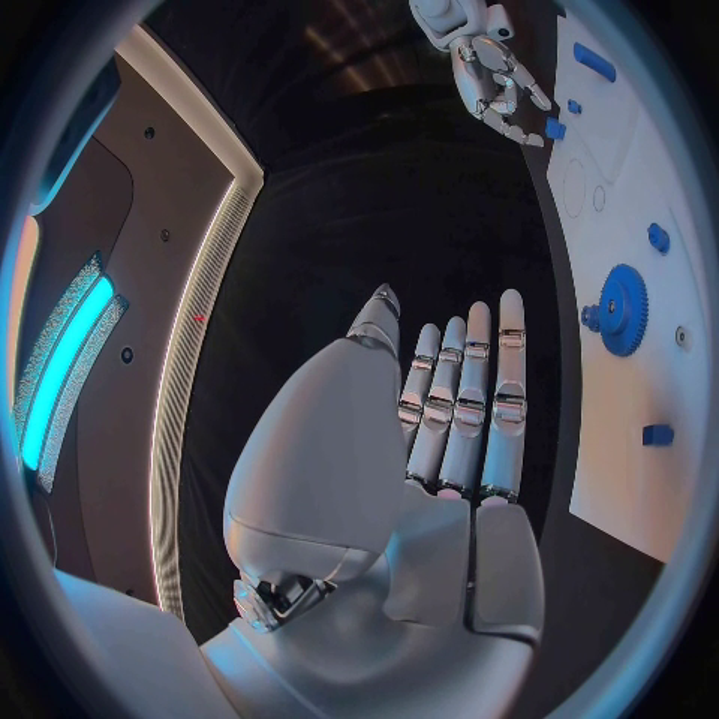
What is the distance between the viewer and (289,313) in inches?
30.36

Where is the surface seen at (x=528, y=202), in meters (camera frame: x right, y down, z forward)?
(0.633, -0.481, 0.533)

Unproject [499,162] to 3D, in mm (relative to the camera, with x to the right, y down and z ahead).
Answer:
(611, -704, 616)

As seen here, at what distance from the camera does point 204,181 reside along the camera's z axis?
35.82 inches

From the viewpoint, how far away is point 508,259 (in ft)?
1.728

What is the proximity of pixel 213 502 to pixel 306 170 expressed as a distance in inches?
61.73

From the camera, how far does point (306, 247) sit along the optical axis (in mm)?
847

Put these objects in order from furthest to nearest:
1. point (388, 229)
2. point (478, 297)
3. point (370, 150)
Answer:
point (370, 150) > point (388, 229) > point (478, 297)

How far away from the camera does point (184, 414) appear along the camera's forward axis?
85.9 cm

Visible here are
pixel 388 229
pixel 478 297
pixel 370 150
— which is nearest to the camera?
pixel 478 297

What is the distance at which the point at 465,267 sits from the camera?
1.889ft

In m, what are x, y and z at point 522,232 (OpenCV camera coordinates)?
(0.554, -0.353, 0.524)

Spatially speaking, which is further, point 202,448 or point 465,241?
point 202,448

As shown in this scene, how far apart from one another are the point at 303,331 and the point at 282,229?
57.3 centimetres

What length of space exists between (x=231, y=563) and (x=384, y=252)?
1183 mm

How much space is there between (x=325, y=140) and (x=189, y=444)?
5.604 feet

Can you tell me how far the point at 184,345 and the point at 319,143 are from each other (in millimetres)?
1343

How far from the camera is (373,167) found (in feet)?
2.794

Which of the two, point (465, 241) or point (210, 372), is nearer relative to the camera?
point (465, 241)

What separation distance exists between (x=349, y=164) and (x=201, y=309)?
3.508ft

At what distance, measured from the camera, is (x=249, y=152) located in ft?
3.626

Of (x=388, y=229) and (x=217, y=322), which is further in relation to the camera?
(x=217, y=322)

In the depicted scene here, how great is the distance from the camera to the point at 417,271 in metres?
0.632
